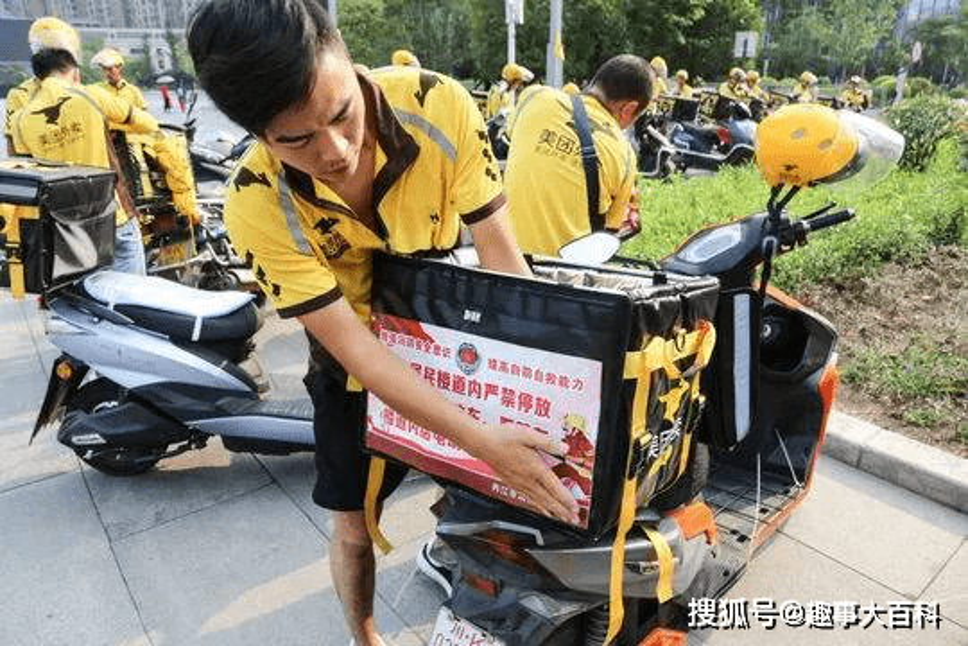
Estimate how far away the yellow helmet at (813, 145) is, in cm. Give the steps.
Edge pixels: (754, 145), (859, 145)
True span ≈ 26.6 cm
Apparent span = 859 − 754 = 105 px
Focal length ≈ 690 px
Depth = focal length × true span ÷ apparent span = 690 × 26.6 ÷ 105 = 174.8 cm
